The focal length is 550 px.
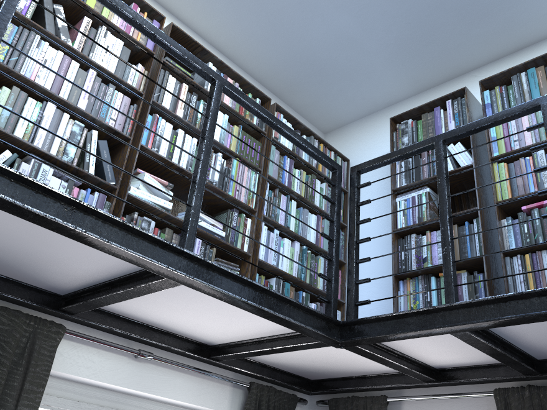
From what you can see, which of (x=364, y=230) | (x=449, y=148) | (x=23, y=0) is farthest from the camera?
(x=364, y=230)

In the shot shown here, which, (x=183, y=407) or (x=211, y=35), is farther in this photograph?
(x=211, y=35)

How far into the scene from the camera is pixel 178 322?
2.68 m

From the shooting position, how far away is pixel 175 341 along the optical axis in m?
2.90

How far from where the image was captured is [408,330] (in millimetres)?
2273

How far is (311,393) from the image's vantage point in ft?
11.7

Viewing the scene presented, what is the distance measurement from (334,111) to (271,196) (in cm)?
124

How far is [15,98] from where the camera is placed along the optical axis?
2360mm

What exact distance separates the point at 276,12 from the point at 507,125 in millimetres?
1586

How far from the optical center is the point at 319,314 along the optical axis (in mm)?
2397

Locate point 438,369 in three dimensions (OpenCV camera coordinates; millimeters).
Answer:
(895, 893, 3009)

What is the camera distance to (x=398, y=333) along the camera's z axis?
2264 mm

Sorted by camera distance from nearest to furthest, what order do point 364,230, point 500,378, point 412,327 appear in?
point 412,327, point 500,378, point 364,230

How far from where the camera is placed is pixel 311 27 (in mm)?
3600

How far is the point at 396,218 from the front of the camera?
3.41 m

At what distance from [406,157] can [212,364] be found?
1.54 meters

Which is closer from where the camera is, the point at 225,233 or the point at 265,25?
the point at 225,233

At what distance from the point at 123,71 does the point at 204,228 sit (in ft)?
3.03

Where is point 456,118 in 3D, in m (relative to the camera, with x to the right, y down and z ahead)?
(1.14, -0.54, 3.39)

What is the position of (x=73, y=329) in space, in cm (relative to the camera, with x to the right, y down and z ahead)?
(-92, 57, 256)

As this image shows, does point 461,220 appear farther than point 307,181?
No

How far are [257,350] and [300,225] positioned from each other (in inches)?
41.0

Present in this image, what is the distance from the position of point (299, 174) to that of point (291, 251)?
0.58 meters
